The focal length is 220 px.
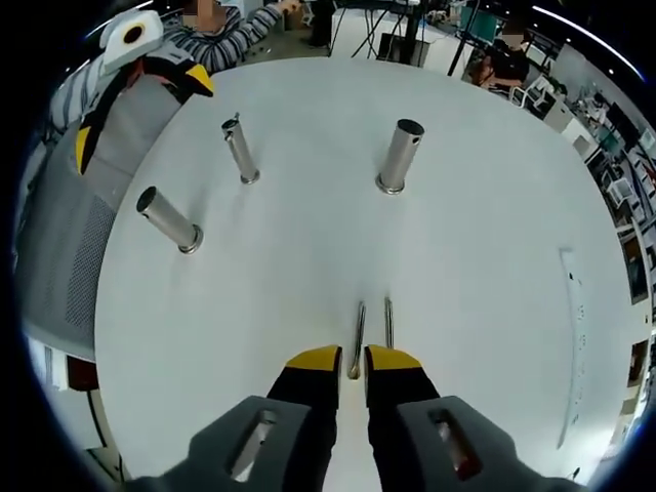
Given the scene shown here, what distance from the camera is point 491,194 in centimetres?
19.0

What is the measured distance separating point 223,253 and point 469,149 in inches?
11.46

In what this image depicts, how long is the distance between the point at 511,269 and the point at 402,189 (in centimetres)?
12.9

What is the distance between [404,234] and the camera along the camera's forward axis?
16.3cm

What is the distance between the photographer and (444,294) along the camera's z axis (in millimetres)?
146

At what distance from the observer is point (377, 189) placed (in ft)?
0.584

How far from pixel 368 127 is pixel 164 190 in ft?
0.780

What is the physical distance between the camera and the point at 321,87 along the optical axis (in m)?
0.251

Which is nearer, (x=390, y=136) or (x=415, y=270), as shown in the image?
(x=415, y=270)

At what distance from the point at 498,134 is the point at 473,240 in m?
0.247

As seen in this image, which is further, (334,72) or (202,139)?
(334,72)

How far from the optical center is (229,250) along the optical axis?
0.149m

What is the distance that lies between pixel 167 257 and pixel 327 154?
17.5 cm

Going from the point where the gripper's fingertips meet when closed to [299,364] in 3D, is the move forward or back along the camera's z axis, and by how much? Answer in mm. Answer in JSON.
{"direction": "back", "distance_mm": 38}

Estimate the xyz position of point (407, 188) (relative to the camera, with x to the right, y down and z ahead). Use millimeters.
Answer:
(58, -56, 181)

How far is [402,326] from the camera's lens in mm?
136

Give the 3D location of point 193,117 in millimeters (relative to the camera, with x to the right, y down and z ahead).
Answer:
(-228, -205, 225)

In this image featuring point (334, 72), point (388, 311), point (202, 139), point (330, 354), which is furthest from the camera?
point (334, 72)

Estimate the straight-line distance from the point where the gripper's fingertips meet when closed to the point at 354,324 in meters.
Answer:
0.018

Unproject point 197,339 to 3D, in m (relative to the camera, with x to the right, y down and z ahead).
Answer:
(-0.104, 0.064, 0.122)

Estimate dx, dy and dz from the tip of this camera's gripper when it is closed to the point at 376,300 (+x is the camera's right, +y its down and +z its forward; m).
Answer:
(0.019, -0.029, 0.017)

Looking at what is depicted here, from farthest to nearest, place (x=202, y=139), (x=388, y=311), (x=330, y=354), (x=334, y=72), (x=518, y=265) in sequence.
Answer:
(x=334, y=72) > (x=202, y=139) > (x=518, y=265) > (x=388, y=311) > (x=330, y=354)

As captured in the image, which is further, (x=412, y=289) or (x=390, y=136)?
(x=390, y=136)

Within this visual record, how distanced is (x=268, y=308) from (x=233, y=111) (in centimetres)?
26.6

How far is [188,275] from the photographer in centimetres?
13.9

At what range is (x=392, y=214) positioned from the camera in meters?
0.169

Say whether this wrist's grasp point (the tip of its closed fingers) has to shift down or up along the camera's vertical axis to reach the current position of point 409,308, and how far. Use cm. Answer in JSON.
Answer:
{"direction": "up", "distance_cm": 2.3}
